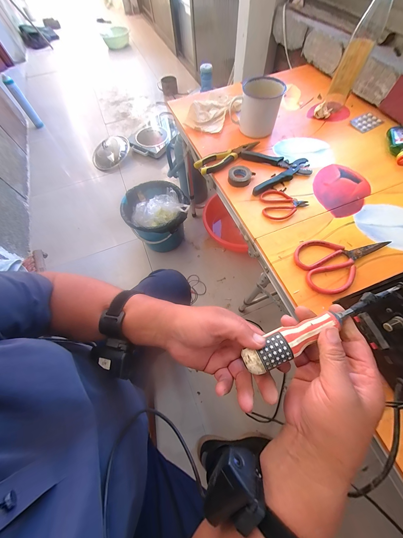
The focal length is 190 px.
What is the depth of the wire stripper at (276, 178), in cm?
47.5
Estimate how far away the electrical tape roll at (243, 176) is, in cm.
46.9
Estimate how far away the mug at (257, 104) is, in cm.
52.5
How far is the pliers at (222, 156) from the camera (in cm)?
50.0
